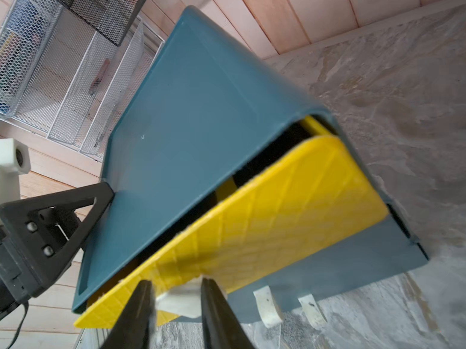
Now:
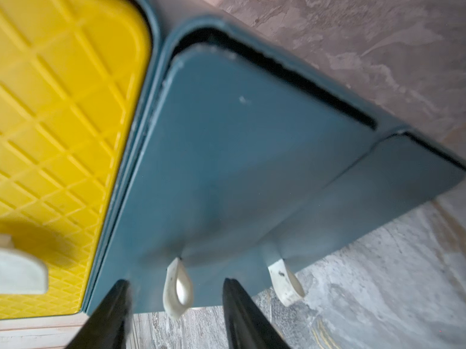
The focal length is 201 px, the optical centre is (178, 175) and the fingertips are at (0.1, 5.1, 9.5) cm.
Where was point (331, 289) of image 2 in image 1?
[332, 316]
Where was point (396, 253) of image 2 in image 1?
[380, 297]
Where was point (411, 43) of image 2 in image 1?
[397, 170]
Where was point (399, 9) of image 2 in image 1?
[391, 146]
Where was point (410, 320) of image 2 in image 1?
[385, 340]
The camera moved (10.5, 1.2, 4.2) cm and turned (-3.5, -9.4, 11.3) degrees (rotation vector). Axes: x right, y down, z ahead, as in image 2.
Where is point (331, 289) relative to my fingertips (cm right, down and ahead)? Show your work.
In image 1: (332, 316)
Lens distortion: small
Corrected for the turn = (332, 316) rotated by (3.5, 9.4, -11.3) degrees = (413, 280)
Parallax in x = 413 - 331 = 82 px
Pixels from centre = 413 - 178 = 235 px
Depth = (focal length * move right - pixels from centre * move ahead) / parallax = (201 * 10.5 - 235 * 4.2) / 82 = (2110.5 - 987) / 82 = 1123.5 / 82 = 13.7 cm
Right of the camera: about 10.5 cm
Down from the camera: about 7.3 cm
From the fingertips = (right, down, depth) - fingertips = (10.5, 7.3, 13.7) - (0.1, 5.1, 9.5) = (10.4, 2.2, 4.2) cm
Between the fingers? no
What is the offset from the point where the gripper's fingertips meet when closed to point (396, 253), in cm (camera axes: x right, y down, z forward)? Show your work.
In image 1: (380, 297)
Lens distortion: small
Corrected for the turn = (380, 297) rotated by (3.5, 9.4, -11.3) degrees = (476, 253)
Parallax in x = 476 - 396 = 80 px
Pixels from centre = 476 - 178 = 298 px
Depth = (focal length * move right - pixels from centre * move ahead) / parallax = (201 * 10.5 - 298 * 4.2) / 80 = (2110.5 - 1251.6) / 80 = 858.9 / 80 = 10.7 cm
Right of the camera: about 11.7 cm
Down from the camera: about 4.0 cm
From the fingertips = (right, down, depth) - fingertips = (11.7, 4.0, 10.7) - (0.1, 5.1, 9.5) = (11.6, -1.1, 1.2) cm
Between the fingers? no
